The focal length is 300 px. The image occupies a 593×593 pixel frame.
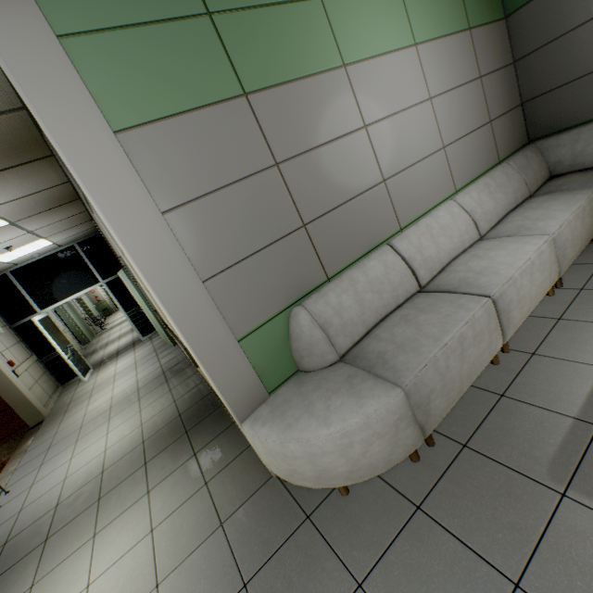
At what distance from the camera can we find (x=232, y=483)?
2488 millimetres

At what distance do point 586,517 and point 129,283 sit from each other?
748 centimetres

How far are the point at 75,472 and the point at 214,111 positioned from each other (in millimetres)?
4542

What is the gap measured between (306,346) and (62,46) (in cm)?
225

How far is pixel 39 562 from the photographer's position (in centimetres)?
265

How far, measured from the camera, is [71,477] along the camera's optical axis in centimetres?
371

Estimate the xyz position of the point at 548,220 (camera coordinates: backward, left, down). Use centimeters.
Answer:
(-284, -241, -73)

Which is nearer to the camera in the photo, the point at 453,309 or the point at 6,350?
the point at 453,309

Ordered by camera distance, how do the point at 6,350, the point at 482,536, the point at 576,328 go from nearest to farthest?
the point at 482,536, the point at 576,328, the point at 6,350

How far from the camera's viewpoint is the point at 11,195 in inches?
141

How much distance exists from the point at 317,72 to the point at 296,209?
1.12m

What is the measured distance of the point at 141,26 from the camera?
1764 millimetres

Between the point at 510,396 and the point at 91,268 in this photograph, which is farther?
the point at 91,268

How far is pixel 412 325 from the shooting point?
221 centimetres

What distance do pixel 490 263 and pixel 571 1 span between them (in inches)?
127

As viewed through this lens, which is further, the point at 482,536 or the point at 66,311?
the point at 66,311

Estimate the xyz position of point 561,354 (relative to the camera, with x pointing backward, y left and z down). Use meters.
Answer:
(-2.20, -1.97, 0.43)

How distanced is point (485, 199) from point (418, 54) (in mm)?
1613

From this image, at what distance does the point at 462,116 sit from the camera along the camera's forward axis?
332cm

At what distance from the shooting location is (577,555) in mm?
1279

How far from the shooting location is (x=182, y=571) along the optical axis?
2.00 metres

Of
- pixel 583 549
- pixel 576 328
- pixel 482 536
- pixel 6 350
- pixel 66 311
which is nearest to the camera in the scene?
pixel 583 549

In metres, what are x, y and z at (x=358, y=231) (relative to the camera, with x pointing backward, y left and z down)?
(-2.67, -0.55, -0.59)
